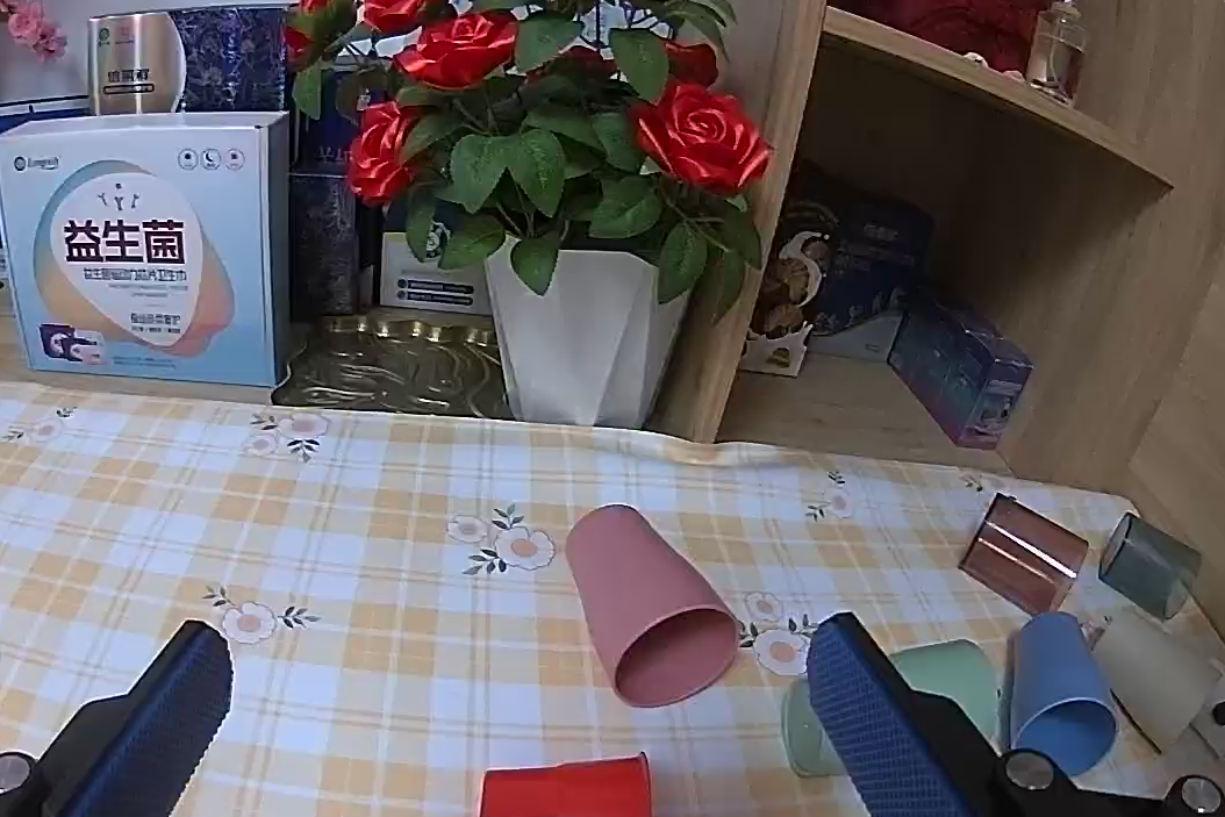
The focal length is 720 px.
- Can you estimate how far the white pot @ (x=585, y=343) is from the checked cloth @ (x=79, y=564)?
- 37.2 cm.
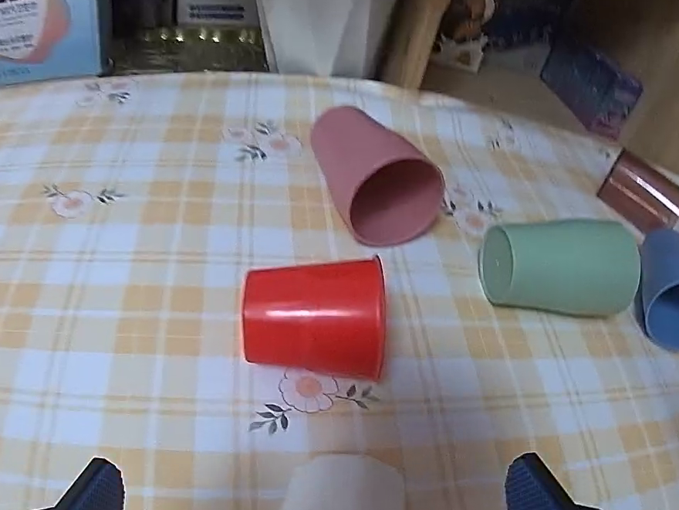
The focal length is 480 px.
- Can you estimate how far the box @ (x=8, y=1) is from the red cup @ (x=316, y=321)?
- 53.6 cm.
